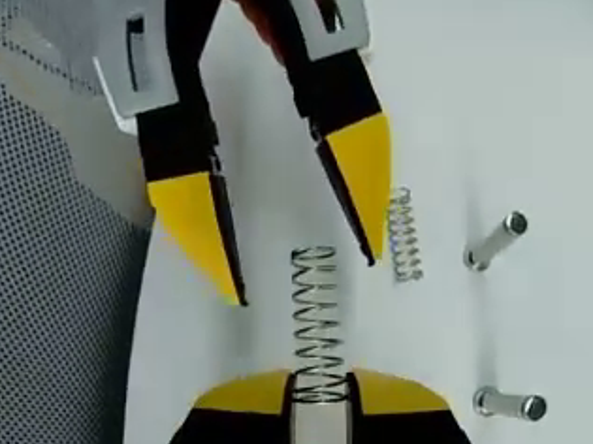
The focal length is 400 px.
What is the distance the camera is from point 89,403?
0.21 m

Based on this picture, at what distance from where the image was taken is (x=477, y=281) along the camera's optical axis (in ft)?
0.69

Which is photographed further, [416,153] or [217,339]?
[416,153]

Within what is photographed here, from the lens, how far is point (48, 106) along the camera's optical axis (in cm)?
19.9

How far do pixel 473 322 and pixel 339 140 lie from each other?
14.5 cm

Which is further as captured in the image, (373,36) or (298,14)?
(373,36)

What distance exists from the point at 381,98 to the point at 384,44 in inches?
2.31

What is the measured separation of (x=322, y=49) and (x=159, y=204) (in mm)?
70

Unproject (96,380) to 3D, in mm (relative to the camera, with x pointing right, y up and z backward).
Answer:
(-126, -102, -216)

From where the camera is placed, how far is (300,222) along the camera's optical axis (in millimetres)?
235

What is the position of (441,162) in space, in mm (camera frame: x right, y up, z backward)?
(93, 38, -243)

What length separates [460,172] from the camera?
0.24 m

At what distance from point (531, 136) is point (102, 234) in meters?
0.30

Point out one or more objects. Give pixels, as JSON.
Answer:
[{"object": "spring", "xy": [315, 305]}]

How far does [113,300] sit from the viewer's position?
0.24 m

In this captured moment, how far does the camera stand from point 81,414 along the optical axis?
199 millimetres

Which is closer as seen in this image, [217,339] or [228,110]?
[217,339]

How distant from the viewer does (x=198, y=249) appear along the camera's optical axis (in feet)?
0.41
